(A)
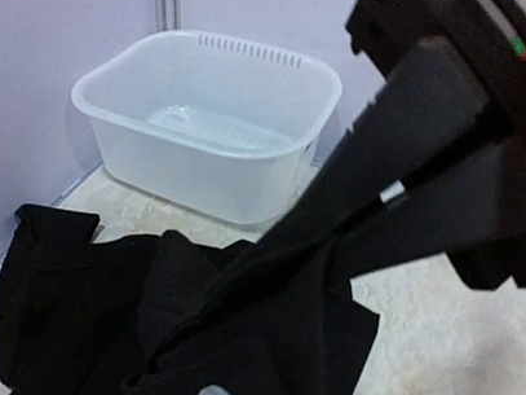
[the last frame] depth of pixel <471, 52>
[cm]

~8.5 centimeters

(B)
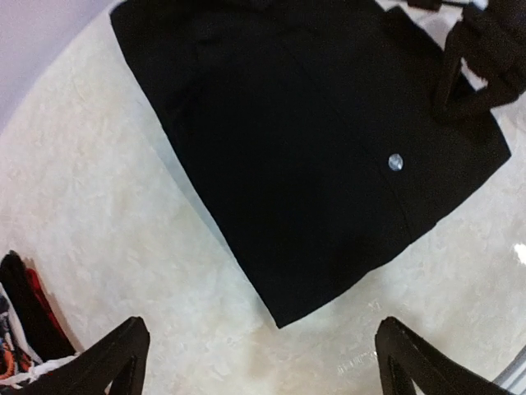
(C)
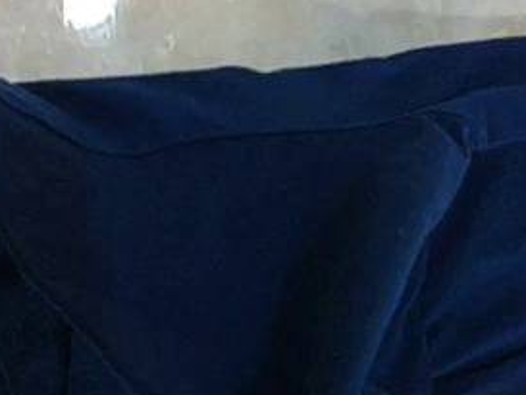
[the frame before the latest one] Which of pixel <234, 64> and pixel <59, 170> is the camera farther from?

pixel <59, 170>

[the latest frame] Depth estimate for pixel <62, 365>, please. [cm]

~28.1 centimeters

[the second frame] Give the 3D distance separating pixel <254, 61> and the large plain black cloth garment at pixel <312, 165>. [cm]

~10.8 centimeters

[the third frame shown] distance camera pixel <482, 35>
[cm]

~32.1 centimeters

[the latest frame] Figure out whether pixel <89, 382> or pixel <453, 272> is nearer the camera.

pixel <89, 382>

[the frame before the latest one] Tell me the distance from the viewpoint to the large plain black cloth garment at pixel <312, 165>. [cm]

~22.0 centimeters

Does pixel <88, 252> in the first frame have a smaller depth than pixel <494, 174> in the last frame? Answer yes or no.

no

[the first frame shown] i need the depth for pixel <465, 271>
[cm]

~13.6 centimeters

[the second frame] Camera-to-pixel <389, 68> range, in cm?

~21.8 centimeters

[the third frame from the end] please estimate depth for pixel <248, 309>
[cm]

~10.0 centimeters

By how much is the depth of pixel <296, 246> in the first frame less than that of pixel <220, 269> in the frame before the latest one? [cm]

14.6 centimeters

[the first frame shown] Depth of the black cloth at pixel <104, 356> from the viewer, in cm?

~43.1 centimeters

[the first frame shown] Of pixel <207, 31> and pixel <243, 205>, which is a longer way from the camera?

pixel <207, 31>

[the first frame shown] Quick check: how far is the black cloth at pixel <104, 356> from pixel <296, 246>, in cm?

~41.3 centimeters

